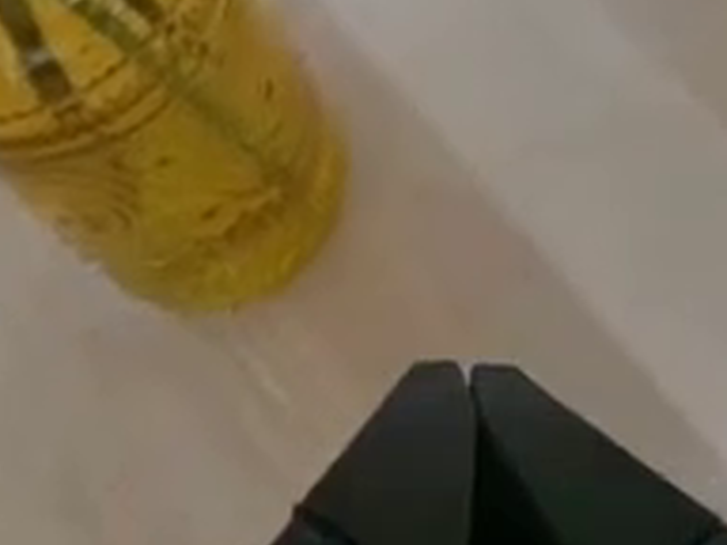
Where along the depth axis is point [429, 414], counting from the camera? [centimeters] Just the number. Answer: 9.3
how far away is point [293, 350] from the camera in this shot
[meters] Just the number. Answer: 0.262
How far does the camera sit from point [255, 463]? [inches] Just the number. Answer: 10.0
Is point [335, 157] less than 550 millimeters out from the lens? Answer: Yep.
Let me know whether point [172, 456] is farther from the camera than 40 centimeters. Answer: Nope.
